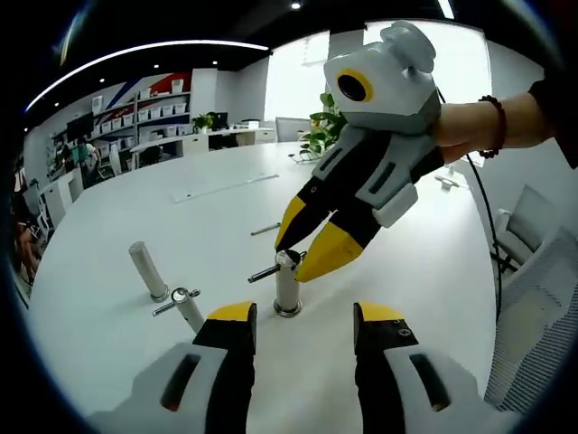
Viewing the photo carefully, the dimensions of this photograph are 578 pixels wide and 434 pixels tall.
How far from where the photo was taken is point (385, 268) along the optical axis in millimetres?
226

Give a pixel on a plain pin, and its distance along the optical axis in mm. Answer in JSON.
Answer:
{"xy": [147, 269], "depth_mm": 133}

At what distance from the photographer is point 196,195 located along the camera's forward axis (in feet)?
1.26

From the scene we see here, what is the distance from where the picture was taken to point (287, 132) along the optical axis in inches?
62.58

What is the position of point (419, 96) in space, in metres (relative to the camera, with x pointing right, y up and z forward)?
(0.072, 0.074, 0.080)

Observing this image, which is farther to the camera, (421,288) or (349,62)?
(421,288)

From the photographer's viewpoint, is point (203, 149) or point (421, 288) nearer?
point (421, 288)

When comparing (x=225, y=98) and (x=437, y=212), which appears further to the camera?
(x=225, y=98)

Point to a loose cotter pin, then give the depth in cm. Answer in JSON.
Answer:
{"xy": [265, 230], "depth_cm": 28.3}

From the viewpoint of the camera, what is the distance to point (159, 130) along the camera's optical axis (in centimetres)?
336.6

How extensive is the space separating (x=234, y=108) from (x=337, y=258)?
605.4cm

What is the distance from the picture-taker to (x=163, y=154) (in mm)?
2973

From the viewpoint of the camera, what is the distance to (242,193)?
409 millimetres

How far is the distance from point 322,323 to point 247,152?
2.871ft

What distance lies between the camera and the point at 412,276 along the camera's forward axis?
21.2 centimetres

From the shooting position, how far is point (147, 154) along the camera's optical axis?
8.674ft

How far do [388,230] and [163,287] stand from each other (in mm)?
342

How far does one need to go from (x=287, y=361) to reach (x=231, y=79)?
6325 mm

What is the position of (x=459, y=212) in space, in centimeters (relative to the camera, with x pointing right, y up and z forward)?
(48.4, 2.4, 43.4)
